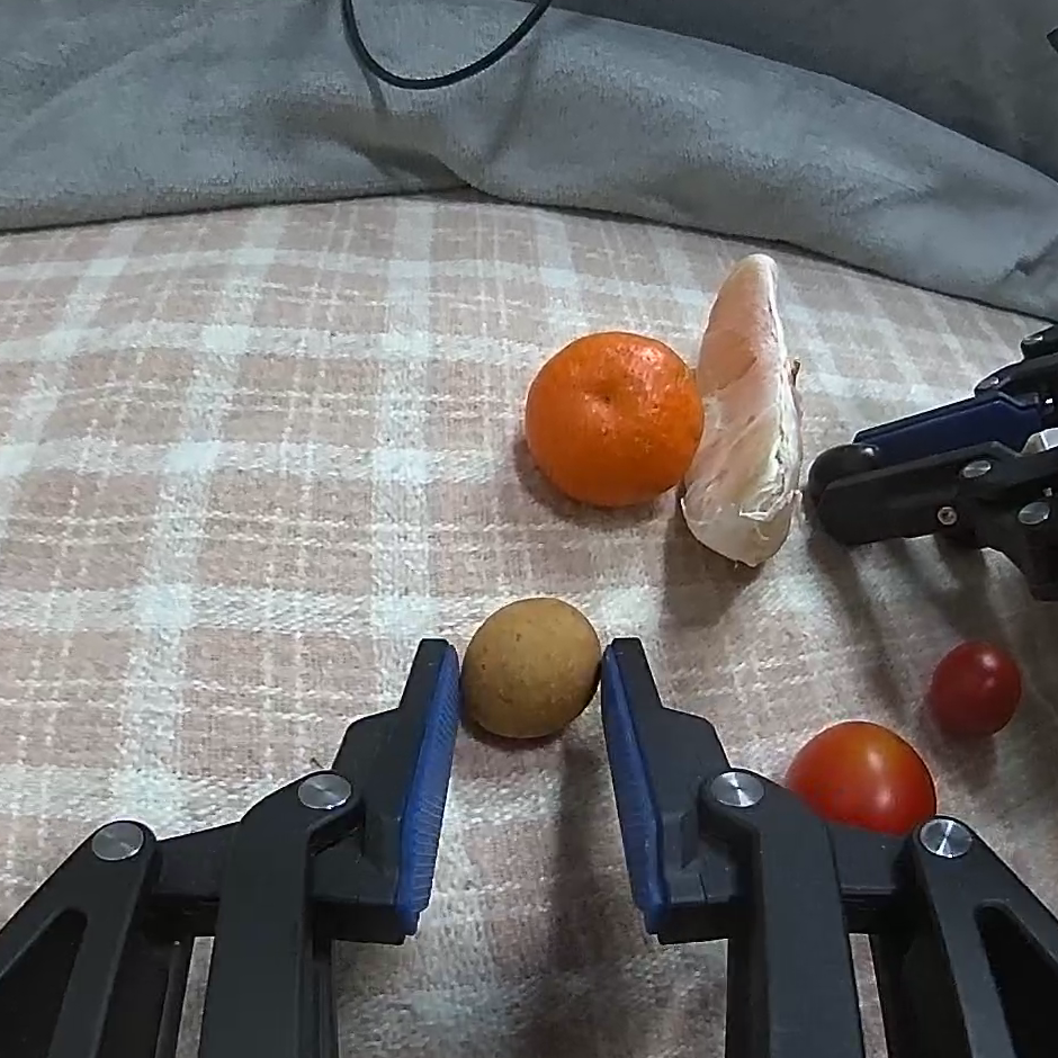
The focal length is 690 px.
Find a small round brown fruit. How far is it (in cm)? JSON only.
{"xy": [531, 686], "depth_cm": 11.6}
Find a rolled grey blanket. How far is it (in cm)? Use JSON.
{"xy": [320, 95], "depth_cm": 19.5}
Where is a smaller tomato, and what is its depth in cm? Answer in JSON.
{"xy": [976, 688], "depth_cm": 13.5}
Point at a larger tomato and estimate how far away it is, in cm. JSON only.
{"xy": [863, 776], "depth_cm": 10.6}
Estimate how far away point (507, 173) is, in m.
0.231
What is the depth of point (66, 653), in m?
0.108
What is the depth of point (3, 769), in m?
0.090
